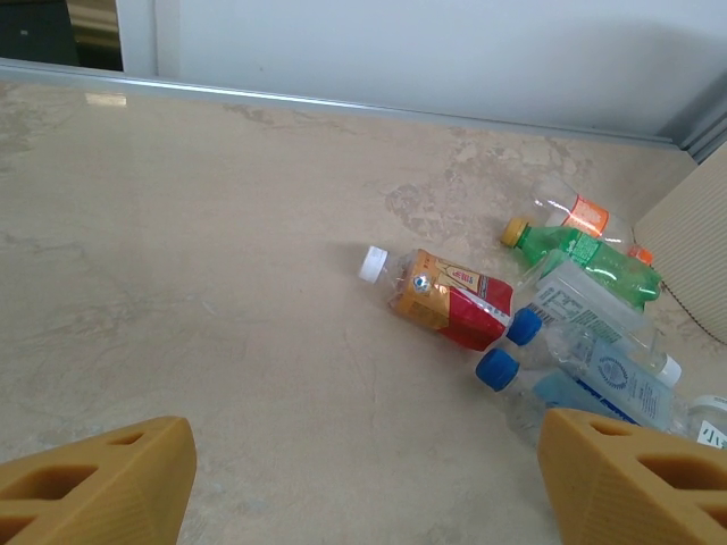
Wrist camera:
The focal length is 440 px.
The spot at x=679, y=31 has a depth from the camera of 0.68 m.
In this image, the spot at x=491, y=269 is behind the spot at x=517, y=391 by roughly 0.11 m.
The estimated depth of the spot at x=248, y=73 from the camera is 0.58 m.
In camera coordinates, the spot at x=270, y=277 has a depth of 0.38 m.
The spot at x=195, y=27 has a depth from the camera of 0.52 m.
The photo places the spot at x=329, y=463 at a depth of 0.31 m.
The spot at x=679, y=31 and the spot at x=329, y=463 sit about 0.82 m from each other.
